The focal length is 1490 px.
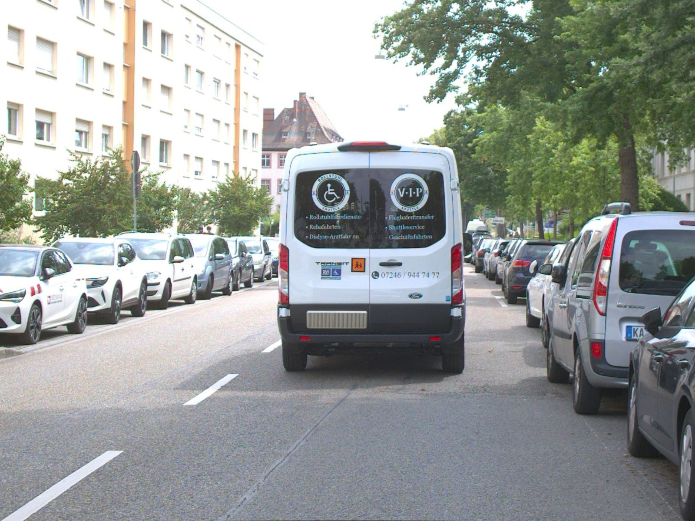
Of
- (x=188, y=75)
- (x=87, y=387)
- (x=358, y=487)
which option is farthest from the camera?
(x=188, y=75)

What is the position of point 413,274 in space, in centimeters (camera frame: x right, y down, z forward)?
(66, 14, 1489)

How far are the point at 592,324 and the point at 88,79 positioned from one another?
50752 millimetres

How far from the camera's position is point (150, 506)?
8.10 meters

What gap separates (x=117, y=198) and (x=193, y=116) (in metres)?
25.0

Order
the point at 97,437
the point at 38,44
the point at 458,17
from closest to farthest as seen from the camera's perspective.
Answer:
the point at 97,437 < the point at 458,17 < the point at 38,44

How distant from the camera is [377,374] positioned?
16139 mm

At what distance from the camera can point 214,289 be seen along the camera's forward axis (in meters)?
37.0

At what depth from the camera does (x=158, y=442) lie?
35.7 ft

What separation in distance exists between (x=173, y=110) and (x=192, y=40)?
5443 millimetres

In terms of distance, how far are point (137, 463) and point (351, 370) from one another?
22.5ft

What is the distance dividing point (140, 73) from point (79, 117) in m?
10.5

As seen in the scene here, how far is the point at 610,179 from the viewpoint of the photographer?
61.8 meters

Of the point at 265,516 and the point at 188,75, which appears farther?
the point at 188,75

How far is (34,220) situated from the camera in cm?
4656

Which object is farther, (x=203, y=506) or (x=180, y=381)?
(x=180, y=381)

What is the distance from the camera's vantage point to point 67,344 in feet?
71.2

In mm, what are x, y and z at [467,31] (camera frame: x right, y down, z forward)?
(4265, -8091, 52976)

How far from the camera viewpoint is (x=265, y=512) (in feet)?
26.0

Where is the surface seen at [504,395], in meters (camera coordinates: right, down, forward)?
(1.50, 1.29, 14.27)

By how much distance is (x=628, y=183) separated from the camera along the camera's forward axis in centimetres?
6110

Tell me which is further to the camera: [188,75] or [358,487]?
[188,75]

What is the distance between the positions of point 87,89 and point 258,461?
53241mm
